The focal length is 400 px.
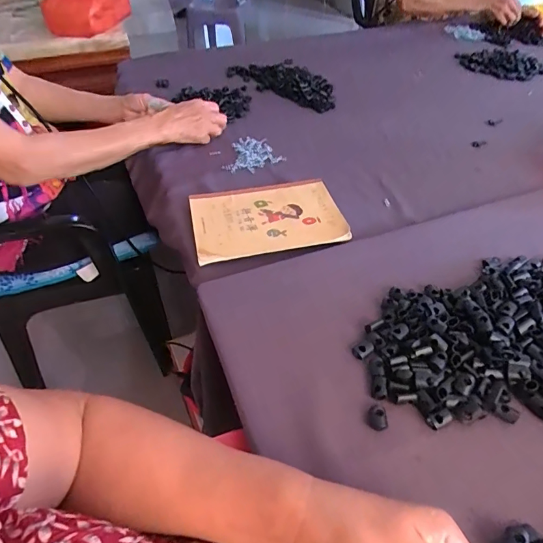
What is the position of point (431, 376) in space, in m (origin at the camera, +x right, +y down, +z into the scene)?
(0.150, 0.099, 0.377)

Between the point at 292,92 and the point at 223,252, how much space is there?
0.62 metres

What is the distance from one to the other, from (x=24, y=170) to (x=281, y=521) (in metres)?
0.55

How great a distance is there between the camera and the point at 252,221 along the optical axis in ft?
1.89

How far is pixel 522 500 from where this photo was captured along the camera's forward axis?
1.049 feet

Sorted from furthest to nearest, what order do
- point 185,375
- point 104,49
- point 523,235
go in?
point 104,49 > point 185,375 > point 523,235

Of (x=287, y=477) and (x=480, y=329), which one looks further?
(x=480, y=329)

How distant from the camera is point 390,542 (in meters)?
0.23

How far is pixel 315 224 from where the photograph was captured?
1.865ft

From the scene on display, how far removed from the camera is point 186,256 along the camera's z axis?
546mm

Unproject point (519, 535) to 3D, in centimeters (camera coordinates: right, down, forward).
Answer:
(17.7, 18.9, 28.7)

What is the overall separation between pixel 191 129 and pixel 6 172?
29.3 cm

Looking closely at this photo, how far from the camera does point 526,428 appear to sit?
358mm

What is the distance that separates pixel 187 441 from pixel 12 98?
0.70 m

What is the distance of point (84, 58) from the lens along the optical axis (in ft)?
4.88

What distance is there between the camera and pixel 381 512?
241mm

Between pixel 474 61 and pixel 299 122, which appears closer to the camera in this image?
pixel 299 122

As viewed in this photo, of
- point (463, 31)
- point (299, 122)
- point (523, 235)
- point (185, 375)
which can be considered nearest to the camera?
point (523, 235)

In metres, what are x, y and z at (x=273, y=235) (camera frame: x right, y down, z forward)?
(0.002, -0.050, 0.556)

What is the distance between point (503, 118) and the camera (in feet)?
2.80

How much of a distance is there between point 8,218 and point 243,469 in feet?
2.02

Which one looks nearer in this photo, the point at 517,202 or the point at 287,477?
the point at 287,477

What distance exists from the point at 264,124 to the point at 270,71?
288 mm
